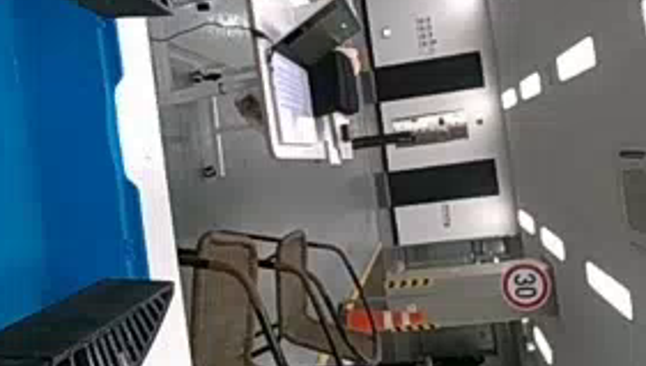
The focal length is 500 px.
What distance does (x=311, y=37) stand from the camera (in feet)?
4.41

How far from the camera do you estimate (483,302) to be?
7799 mm

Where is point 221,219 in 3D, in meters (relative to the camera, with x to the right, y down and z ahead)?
(-0.516, 0.184, 2.627)

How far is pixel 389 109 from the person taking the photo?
8751mm

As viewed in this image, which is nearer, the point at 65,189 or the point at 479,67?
the point at 65,189

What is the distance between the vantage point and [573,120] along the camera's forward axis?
5385mm

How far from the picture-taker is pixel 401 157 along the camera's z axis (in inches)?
353.79

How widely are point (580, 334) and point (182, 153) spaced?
6.12 metres

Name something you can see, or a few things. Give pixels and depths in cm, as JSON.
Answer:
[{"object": "blue bin", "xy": [31, 148], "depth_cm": 41.2}]

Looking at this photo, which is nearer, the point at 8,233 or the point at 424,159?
the point at 8,233

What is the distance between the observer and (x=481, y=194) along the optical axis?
8.91 metres

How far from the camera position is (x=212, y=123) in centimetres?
242.7

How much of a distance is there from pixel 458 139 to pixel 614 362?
175.50 inches

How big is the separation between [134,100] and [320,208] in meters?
4.29

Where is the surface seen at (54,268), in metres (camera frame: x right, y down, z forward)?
(-0.214, 0.067, 0.417)

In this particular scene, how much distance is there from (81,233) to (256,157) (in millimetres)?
2881

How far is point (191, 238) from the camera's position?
7.506ft

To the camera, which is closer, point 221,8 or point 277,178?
point 221,8
